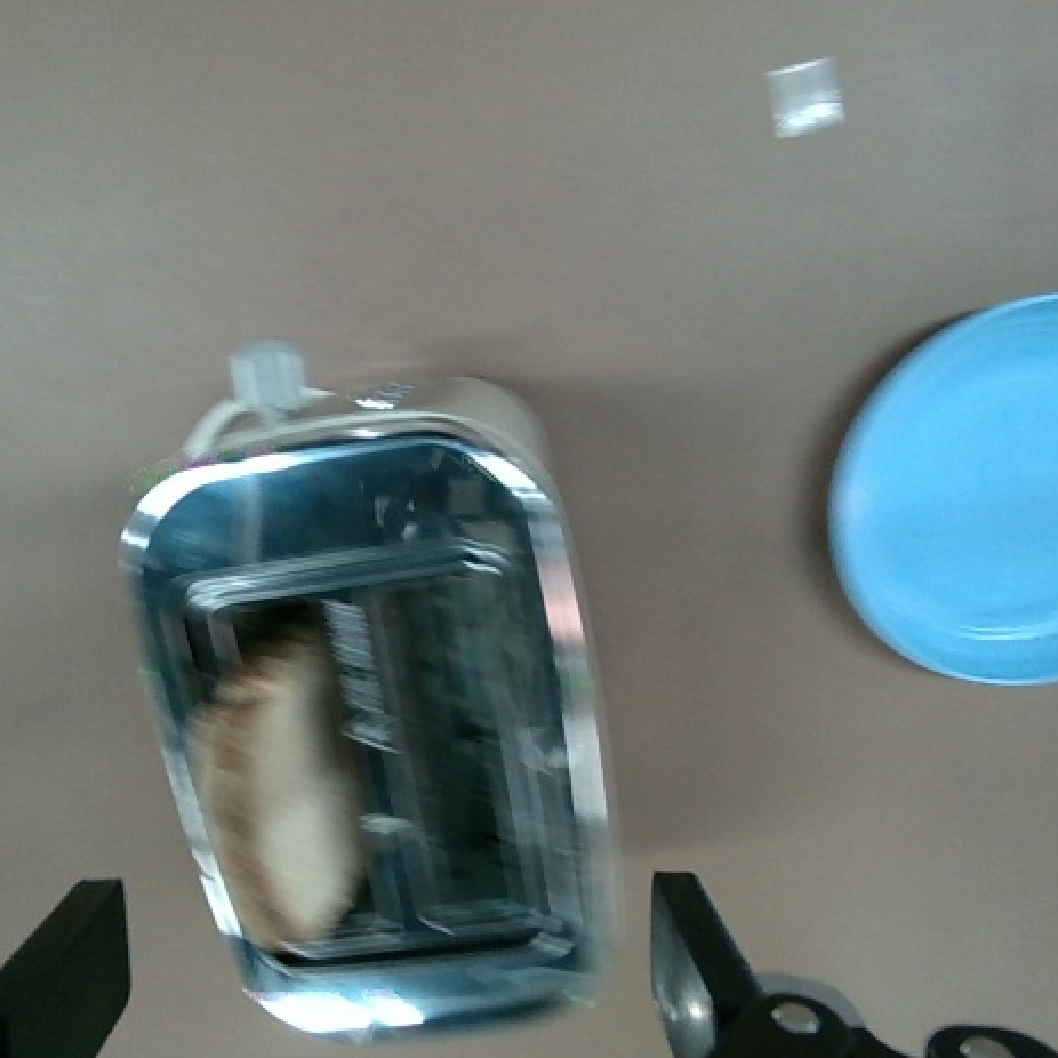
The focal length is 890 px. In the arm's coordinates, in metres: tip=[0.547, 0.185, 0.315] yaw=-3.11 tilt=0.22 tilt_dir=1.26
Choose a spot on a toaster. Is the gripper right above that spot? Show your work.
Toaster: pixel (385, 515)
Where the gripper would land: (452, 608)
Error right in the picture ≈ -0.021 m
Error up in the picture ≈ 0.037 m
Picture right, in the arm's axes = (cos(yaw), sin(yaw)) = (cos(-3.11), sin(-3.11)) = (-1.000, -0.032)
Picture up, in the arm's axes = (-sin(yaw), cos(yaw)) = (0.032, -1.000)
Move = error right × picture right + error up × picture up = -0.021 × (-1.000, -0.032) + 0.037 × (0.032, -1.000) = (0.022, -0.036) m
Goal = tip + move = (0.547, 0.185) + (0.022, -0.036) = (0.569, 0.149) m
Length of the move = √(0.022² + (-0.036)²) = 0.042 m
Lined up (within 0.02 m)? 0.042 ≥ 0.02, so no
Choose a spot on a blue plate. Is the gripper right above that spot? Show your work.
Blue plate: pixel (1004, 478)
Where the gripper would land: (452, 608)
Error right in the picture ≈ 0.271 m
Error up in the picture ≈ 0.009 m
Picture right, in the arm's axes = (cos(yaw), sin(yaw)) = (cos(-3.11), sin(-3.11)) = (-1.000, -0.032)
Picture up, in the arm's axes = (-sin(yaw), cos(yaw)) = (0.032, -1.000)
Move = error right × picture right + error up × picture up = 0.271 × (-1.000, -0.032) + 0.009 × (0.032, -1.000) = (-0.271, -0.018) m
Goal = tip + move = (0.547, 0.185) + (-0.271, -0.018) = (0.276, 0.167) m
Length of the move = √((-0.271)² + (-0.018)²) = 0.272 m
Lined up (within 0.02 m)? 0.272 ≥ 0.02, so no
